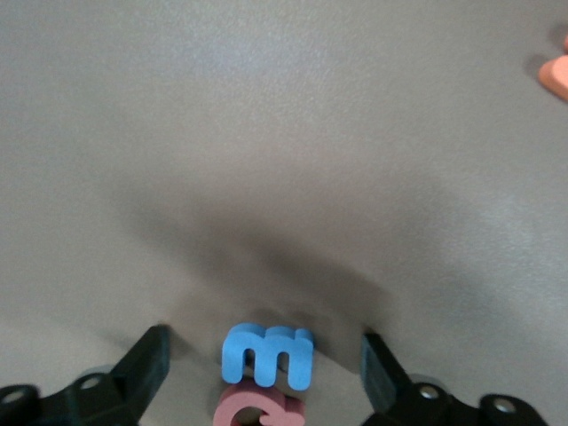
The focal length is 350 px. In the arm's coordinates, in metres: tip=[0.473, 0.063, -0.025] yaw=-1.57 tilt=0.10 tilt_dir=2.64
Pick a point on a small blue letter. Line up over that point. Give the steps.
Small blue letter: pixel (268, 356)
Where the gripper would land: (265, 346)
Gap right in the image ≈ 0.004 m
Gap up in the image ≈ 0.011 m (as if seen from straight overhead; perspective puts the point's pixel below the landing spot)
Image right, in the arm's axes = (cos(yaw), sin(yaw)) = (cos(-1.57), sin(-1.57)) = (0.001, -1.000)
Image up, in the arm's axes = (-sin(yaw), cos(yaw)) = (1.000, 0.001)
Move = gap right · image right + gap up · image up = 0.004 · (0.001, -1.000) + 0.011 · (1.000, 0.001) = (0.011, -0.004) m
Target = tip + move = (0.473, 0.063) + (0.011, -0.004) = (0.484, 0.059) m
Length of the move = √(0.011² + (-0.004)²) = 0.012 m
Already lined up (within 0.02 m)? 0.012 < 0.02, so yes
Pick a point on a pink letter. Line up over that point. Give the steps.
Pink letter: pixel (258, 412)
Where the gripper would land: (265, 346)
Gap right in the image ≈ -0.002 m
Gap up in the image ≈ -0.022 m
Image right, in the arm's axes = (cos(yaw), sin(yaw)) = (cos(-1.57), sin(-1.57)) = (0.001, -1.000)
Image up, in the arm's axes = (-sin(yaw), cos(yaw)) = (1.000, 0.001)
Move = gap right · image right + gap up · image up = -0.002 · (0.001, -1.000) + (-0.022) · (1.000, 0.001) = (-0.022, 0.002) m
Target = tip + move = (0.473, 0.063) + (-0.022, 0.002) = (0.451, 0.065) m
Length of the move = √((-0.022)² + 0.002²) = 0.022 m
Already lined up (within 0.02 m)? 0.022 ≥ 0.02, so no
